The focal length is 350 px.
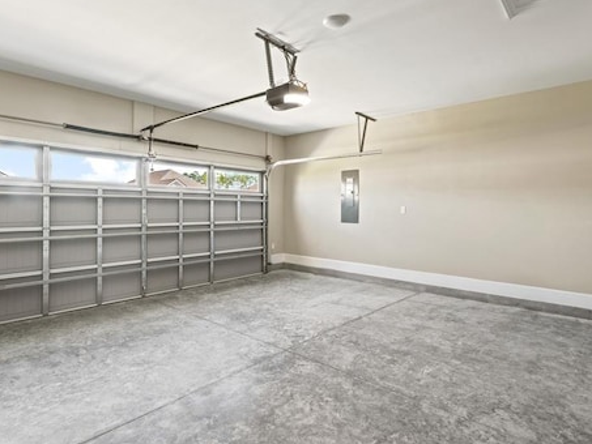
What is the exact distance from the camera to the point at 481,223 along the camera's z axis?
17.3 feet

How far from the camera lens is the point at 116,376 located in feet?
10.0

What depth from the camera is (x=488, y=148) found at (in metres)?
5.17

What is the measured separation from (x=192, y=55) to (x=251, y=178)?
383 cm

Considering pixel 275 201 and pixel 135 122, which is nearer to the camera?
pixel 135 122

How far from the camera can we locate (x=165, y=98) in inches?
212

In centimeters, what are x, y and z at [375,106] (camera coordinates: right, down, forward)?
(131, -191, 560)

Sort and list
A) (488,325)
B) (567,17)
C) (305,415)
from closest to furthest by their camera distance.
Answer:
1. (305,415)
2. (567,17)
3. (488,325)

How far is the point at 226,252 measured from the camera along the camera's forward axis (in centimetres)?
690

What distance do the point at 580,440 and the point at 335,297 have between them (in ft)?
12.0

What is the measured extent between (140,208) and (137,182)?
1.37ft

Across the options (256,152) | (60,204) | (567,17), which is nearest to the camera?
(567,17)

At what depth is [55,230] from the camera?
15.9 ft

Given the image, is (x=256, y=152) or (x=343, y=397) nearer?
(x=343, y=397)

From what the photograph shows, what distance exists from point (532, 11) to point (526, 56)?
104cm

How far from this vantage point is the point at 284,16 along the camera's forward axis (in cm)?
294

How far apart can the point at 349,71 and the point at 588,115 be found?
3180 millimetres

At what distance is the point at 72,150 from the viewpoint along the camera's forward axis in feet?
16.4

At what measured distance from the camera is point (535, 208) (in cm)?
477

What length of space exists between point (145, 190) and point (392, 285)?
14.7 feet

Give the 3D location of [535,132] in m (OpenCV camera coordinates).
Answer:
(3.37, -1.27, 4.73)

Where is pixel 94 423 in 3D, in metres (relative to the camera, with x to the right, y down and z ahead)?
(-1.30, 1.30, 2.41)

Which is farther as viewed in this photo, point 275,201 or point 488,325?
point 275,201
